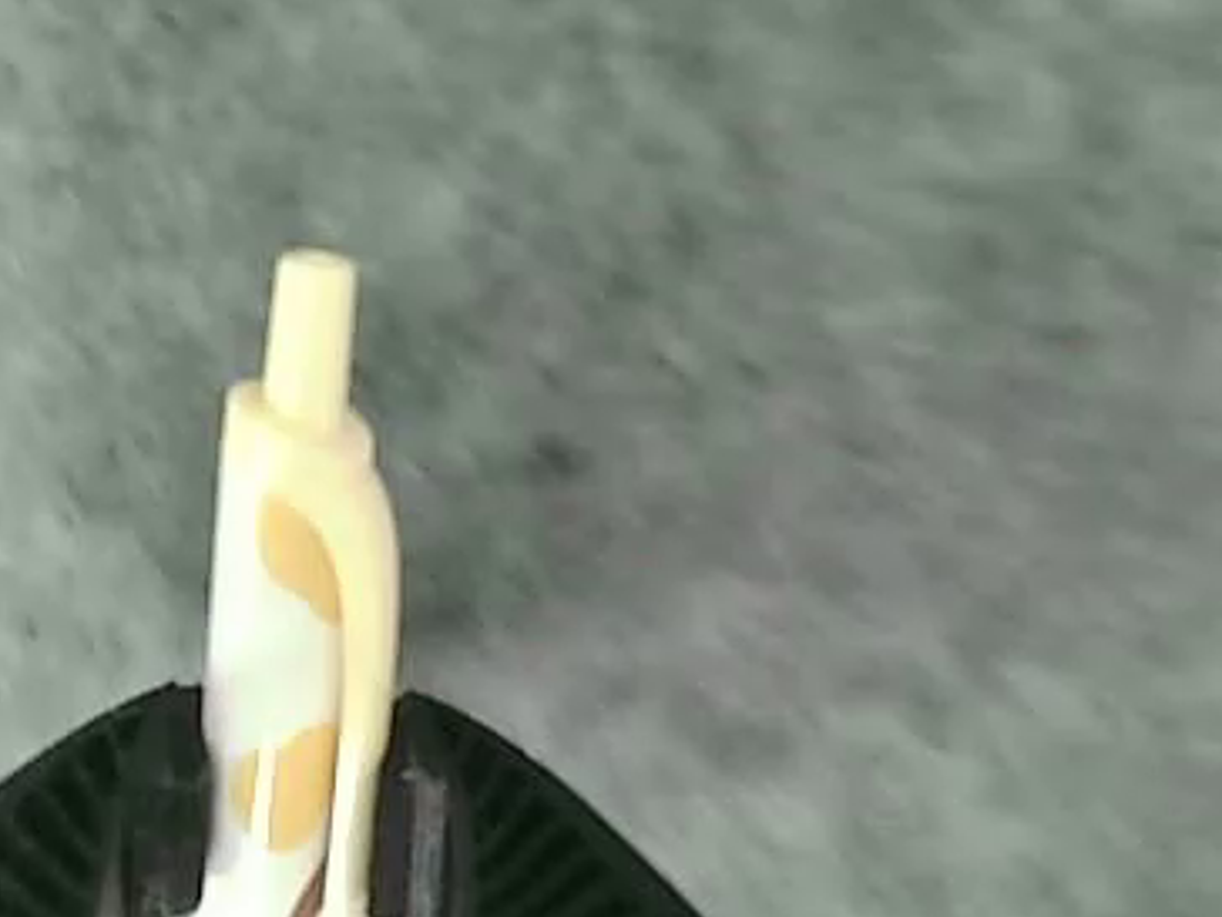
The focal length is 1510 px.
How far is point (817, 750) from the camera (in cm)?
13.3
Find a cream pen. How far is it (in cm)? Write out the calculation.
Location: (290, 663)
Edge pixels: (212, 772), (376, 783)
Size in pixels = √((376 - 212)² + (783 - 772)²) = 164 px
Real size ≈ 1.3 cm
Distance from the camera = focal length · real size / size in pixels = 1510 · 1.3 / 164 = 12.0 cm
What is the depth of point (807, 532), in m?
0.12
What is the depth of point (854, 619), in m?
0.13
